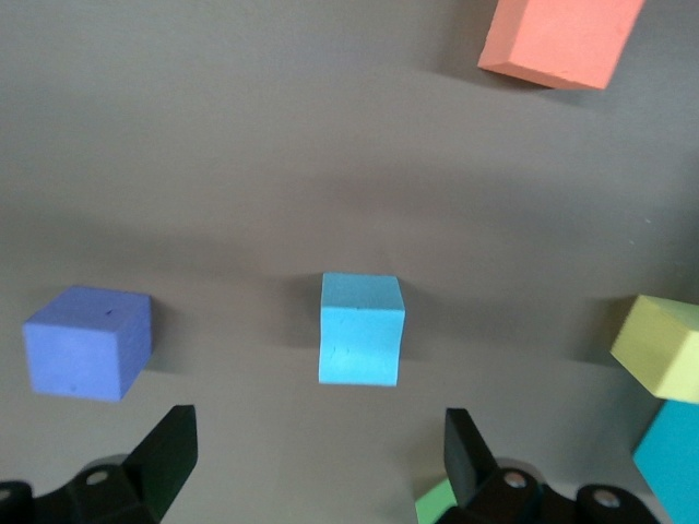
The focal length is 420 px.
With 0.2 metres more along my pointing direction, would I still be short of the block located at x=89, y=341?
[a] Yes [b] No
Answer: b
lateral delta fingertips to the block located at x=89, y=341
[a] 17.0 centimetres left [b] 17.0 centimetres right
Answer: a
